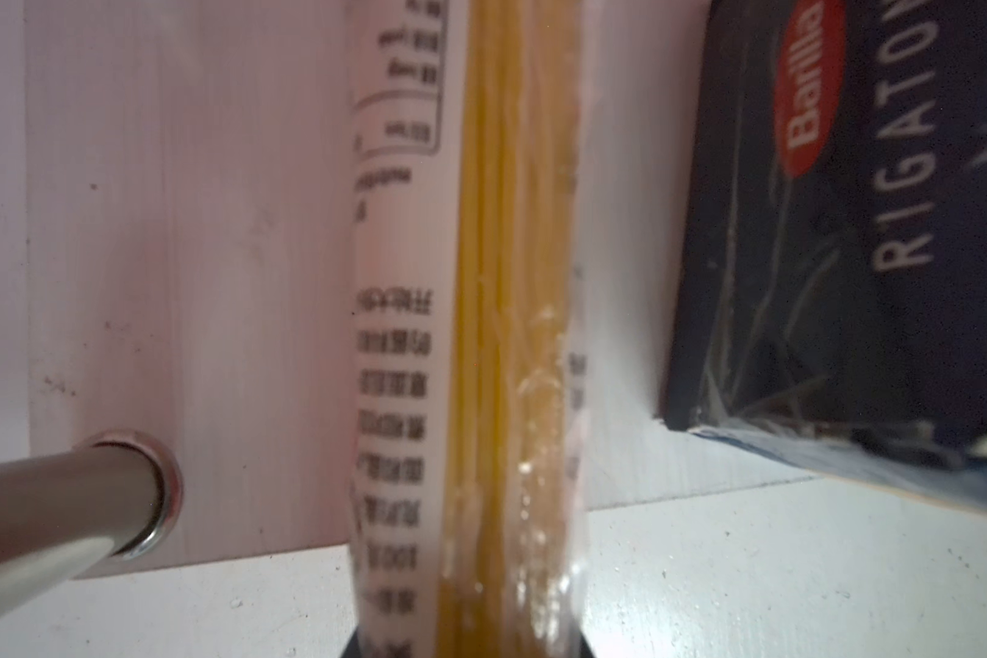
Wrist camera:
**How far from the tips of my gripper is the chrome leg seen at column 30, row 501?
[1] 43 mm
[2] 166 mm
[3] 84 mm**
3

